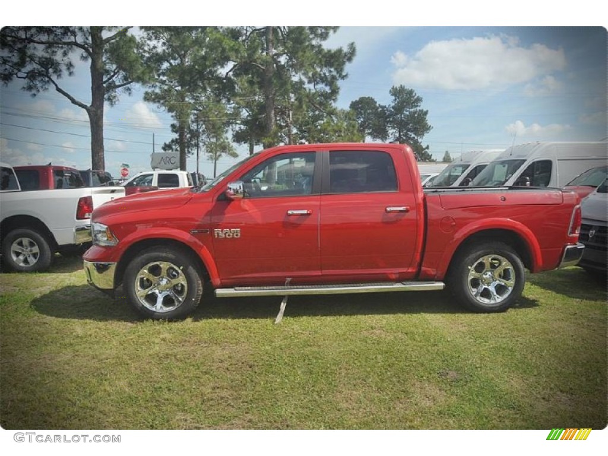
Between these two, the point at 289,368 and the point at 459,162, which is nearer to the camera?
the point at 289,368

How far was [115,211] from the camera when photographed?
382 centimetres

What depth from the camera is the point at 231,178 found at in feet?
12.6

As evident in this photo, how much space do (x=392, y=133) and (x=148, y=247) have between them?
43.5 feet

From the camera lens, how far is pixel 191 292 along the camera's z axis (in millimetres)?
3773

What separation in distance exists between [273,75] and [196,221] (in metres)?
4.58

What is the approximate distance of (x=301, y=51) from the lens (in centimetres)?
568

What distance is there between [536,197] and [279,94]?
17.7 ft

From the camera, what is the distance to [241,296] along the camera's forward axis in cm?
404

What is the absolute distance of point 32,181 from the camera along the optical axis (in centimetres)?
588

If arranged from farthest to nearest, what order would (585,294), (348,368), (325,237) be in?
(585,294), (325,237), (348,368)

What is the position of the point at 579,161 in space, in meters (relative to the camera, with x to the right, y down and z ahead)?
(6.02, -1.45, 8.23)

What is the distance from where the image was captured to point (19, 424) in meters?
2.44

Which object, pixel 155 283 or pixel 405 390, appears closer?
pixel 405 390

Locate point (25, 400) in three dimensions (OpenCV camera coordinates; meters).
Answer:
(-1.94, 1.20, 2.63)

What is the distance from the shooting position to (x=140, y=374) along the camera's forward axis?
2.85 m

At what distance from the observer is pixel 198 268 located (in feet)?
12.6

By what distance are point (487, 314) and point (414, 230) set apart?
1192mm

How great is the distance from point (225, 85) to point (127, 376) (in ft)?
21.1

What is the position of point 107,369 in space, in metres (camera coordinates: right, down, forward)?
(-1.53, 1.10, 2.93)

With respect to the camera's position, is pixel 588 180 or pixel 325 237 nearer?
pixel 325 237

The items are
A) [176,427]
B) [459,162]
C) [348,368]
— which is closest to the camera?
[176,427]

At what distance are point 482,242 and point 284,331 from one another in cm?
228
